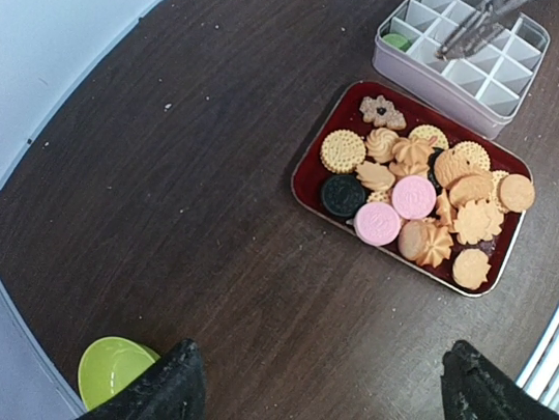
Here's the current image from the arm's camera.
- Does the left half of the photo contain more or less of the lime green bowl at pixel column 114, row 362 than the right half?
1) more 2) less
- 1
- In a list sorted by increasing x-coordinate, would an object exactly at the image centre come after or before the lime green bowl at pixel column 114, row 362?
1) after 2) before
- 1
